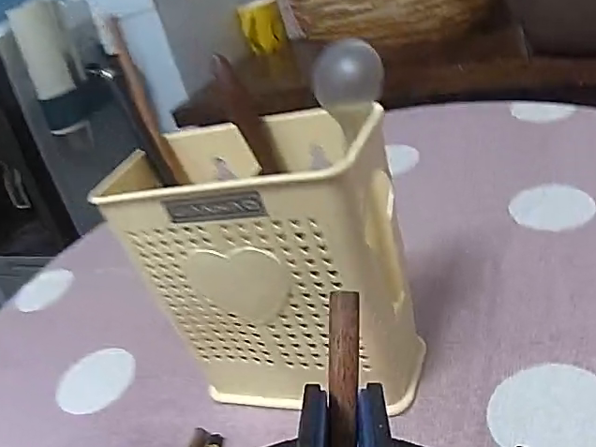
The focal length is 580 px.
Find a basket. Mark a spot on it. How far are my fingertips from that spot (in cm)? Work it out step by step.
Where the fingertips would meet: pixel (345, 415), depth ≈ 12.9 cm
Basket: pixel (244, 261), depth ≈ 26.7 cm
Forward = object depth - fingertip depth = 26.7 - 12.9 = 13.8 cm
Right of the fingertips ≈ -4.6 cm
Down from the fingertips ≈ -3.4 cm
Straight-line distance = sqrt(forward^2 + right^2 + down^2) = sqrt(13.8^2 + (-4.6)^2 + (-3.4)^2) = 14.9 cm
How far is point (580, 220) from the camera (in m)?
0.413
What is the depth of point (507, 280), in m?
0.380
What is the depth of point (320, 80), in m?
0.281
